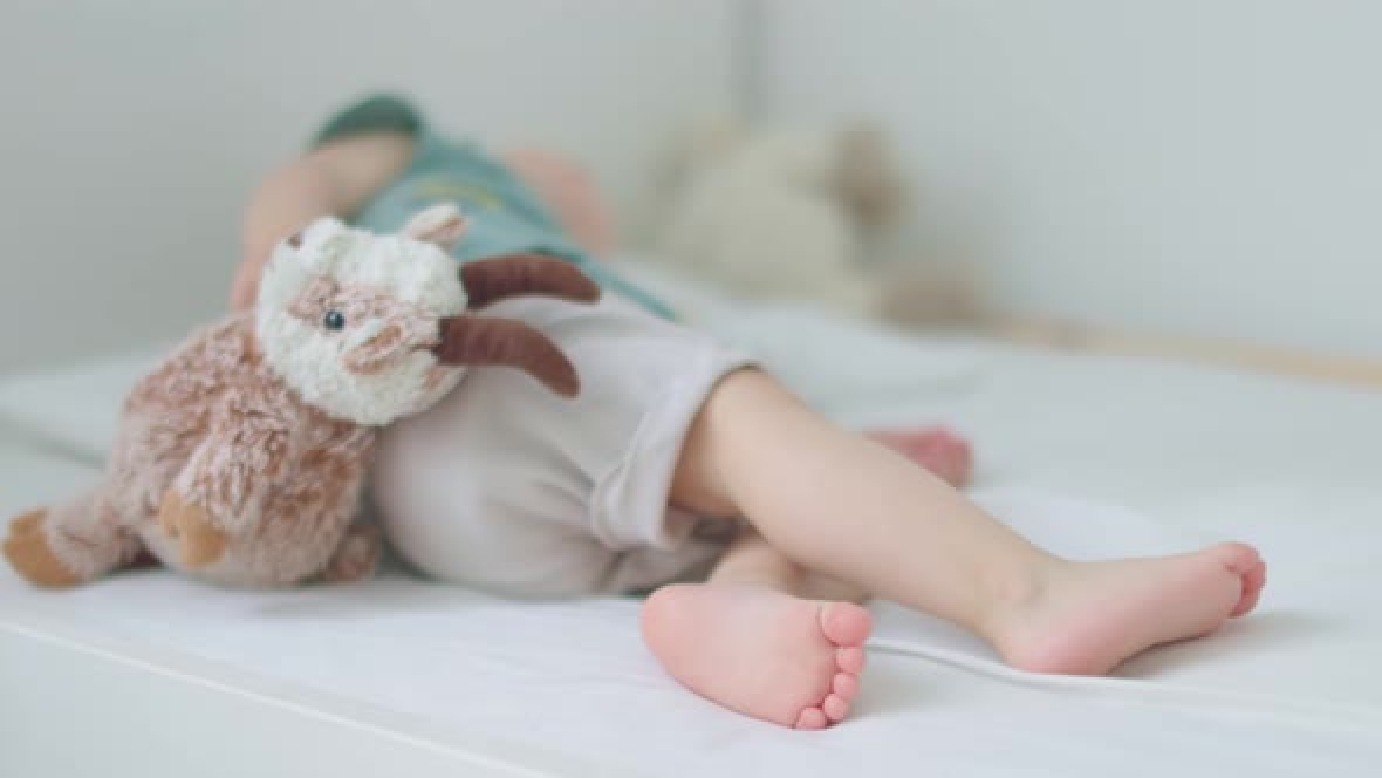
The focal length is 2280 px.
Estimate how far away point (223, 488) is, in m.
1.07
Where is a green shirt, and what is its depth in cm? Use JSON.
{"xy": [469, 190], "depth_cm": 137.1}
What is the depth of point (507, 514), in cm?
113.7
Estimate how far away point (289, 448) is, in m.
1.09
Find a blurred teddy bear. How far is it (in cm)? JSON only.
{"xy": [795, 219], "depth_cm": 194.1}
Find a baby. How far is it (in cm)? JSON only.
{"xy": [696, 469], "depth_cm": 111.8}
